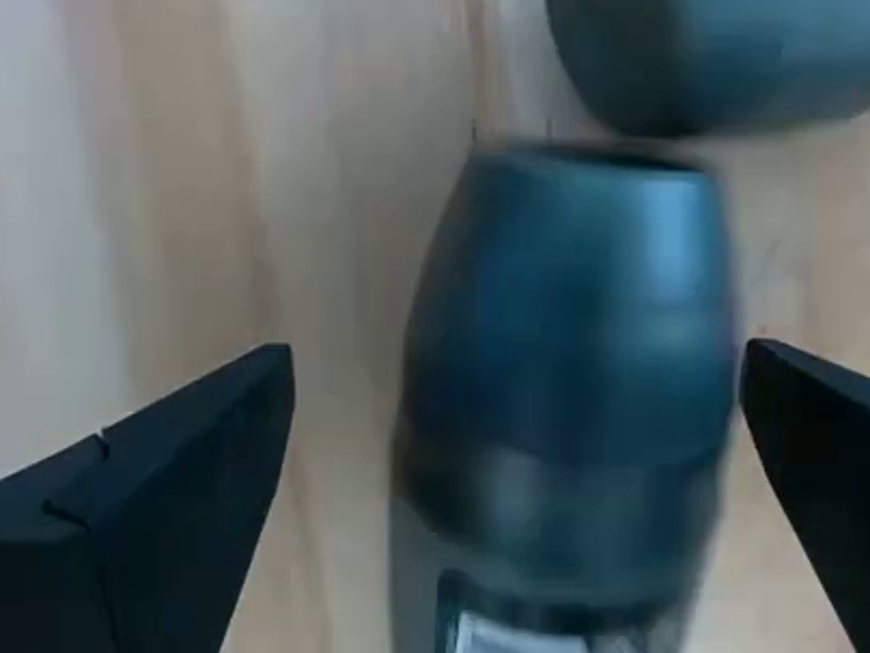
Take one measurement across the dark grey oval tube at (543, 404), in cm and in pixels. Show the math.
Physical size ≈ 4.0 cm
Edge pixels: (403, 393), (729, 420)
Size in pixels = sqrt((729 - 403)^2 + (420 - 393)^2) = 327 px
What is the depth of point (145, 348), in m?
0.118
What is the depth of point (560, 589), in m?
0.081
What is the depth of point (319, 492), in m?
0.120
